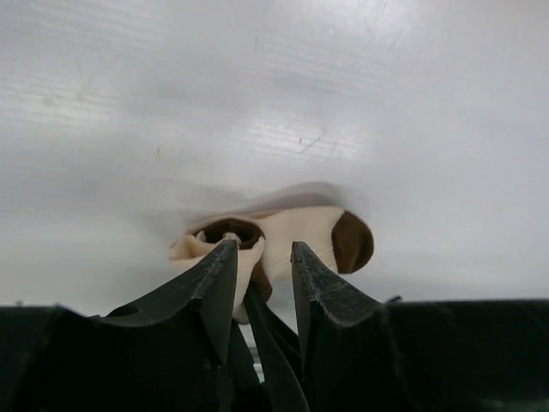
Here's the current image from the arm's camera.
[INFO] farther of pixel (202,307) and pixel (204,239): pixel (204,239)
[INFO] farther of pixel (193,391) and pixel (2,152): pixel (2,152)
[INFO] camera-to-pixel (123,297) distance: 27.0cm
[INFO] camera range to pixel (204,25): 17.4cm
[INFO] pixel (251,155) depth value: 22.2cm
[INFO] 3D dist pixel (204,239) to pixel (2,152): 12.8cm
[INFO] pixel (193,391) → pixel (202,307) length: 1.7cm
